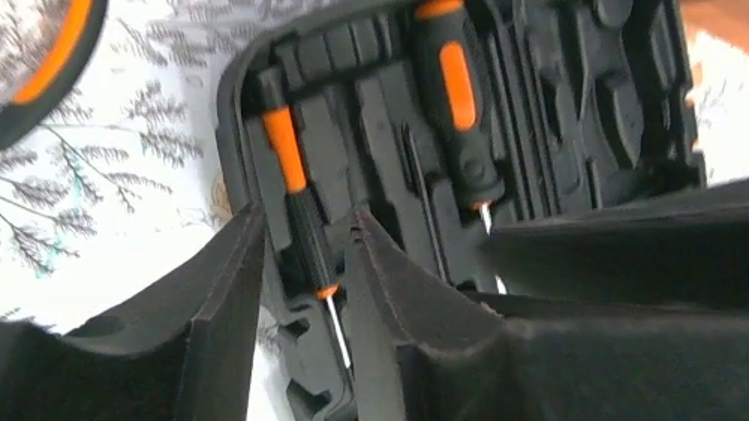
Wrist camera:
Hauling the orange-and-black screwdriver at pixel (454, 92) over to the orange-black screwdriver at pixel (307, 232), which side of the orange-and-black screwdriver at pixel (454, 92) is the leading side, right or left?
left
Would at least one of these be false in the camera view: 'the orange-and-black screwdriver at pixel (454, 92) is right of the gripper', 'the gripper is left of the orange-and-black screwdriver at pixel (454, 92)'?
no
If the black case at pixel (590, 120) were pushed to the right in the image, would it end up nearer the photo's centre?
no
